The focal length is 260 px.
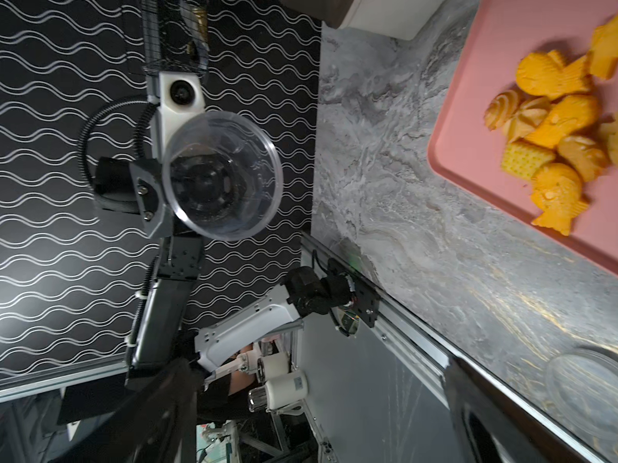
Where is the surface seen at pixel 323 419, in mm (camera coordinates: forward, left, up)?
(779, -45, -523)

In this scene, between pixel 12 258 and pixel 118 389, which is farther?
pixel 118 389

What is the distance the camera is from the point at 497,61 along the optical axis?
27.8 cm

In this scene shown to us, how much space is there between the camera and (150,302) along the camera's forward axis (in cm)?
37.6

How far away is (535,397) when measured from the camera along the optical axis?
0.880 feet

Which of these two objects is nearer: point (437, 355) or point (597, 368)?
point (597, 368)

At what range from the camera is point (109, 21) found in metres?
0.538

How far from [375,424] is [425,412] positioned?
16.8 cm

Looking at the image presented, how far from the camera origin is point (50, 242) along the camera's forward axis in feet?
1.932

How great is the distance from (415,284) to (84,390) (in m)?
0.904

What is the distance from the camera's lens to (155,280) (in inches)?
14.43

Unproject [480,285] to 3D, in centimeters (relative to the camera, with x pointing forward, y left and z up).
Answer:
(31.6, -21.6, -6.3)

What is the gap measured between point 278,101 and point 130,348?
621mm

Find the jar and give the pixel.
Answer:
(222,176)

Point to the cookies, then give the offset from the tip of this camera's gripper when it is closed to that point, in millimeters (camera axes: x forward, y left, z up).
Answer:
(563,132), offset (121, -221, 131)

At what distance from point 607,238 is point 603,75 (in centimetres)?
12.5

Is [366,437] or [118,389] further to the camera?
[118,389]

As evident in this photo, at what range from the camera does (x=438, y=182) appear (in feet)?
1.195

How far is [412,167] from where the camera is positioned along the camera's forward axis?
0.406m
